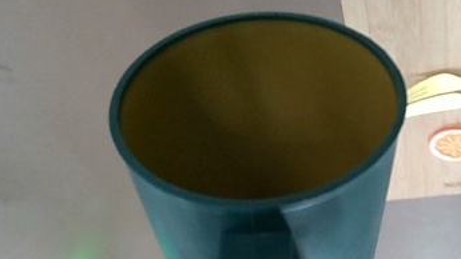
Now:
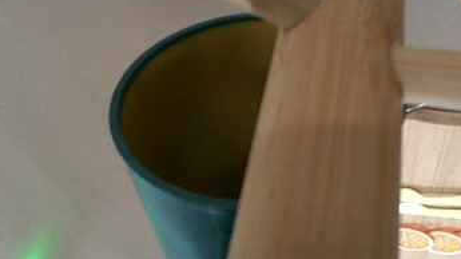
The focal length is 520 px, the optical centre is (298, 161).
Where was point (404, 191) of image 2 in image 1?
[439, 79]
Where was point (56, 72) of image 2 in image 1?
[61, 8]
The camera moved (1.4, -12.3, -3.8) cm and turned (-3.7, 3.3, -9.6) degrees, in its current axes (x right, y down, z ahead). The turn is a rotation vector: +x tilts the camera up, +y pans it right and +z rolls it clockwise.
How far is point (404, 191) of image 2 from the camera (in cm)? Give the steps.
Same point in image 1: (439, 79)
Lens distortion: small
With the camera's turn undone = (439, 79) rotated by (3.7, -3.3, 9.6) degrees = (423, 68)
Shift in y = 68 - 191 = -123 px
Pixels from centre = 68 - 161 = -93 px
Depth = (focal length × move down - pixels from centre × move ahead) / shift = (520 × (-12.3) - (-93) × (-3.8)) / (-123) = (-6396 - 353.4) / (-123) = -6749.4 / (-123) = 54.9 cm
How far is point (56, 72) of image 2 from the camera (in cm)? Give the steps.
Same point in image 1: (61, 8)
Lens distortion: small
With the camera's turn undone = (61, 8) rotated by (3.7, -3.3, 9.6) degrees = (51, -76)
Shift in y = -76 - 72 = -148 px
Pixels from centre = -76 - 161 = -237 px
Depth = (focal length × move down - pixels from centre × move ahead) / shift = (520 × (-12.3) - (-237) × (-3.8)) / (-148) = (-6396 - 900.6) / (-148) = -7296.6 / (-148) = 49.3 cm
